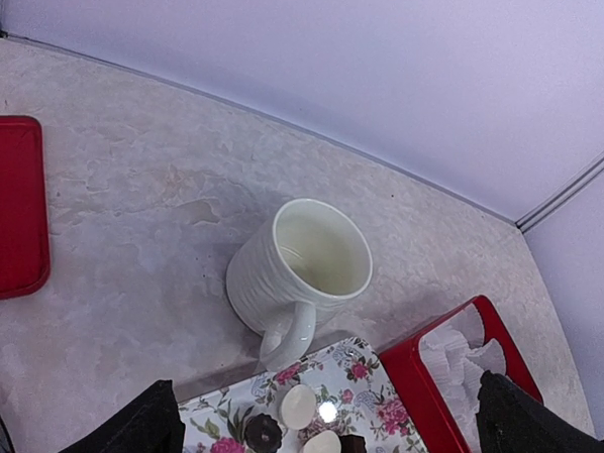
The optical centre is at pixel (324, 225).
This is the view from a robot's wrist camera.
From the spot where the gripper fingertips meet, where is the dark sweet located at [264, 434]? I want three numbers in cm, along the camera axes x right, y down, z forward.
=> -4.3, 9.5, 12.3
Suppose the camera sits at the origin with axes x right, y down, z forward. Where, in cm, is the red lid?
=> -24.5, -1.7, 21.8
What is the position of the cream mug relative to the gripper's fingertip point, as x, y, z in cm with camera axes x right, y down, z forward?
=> -1.7, -1.7, 23.2
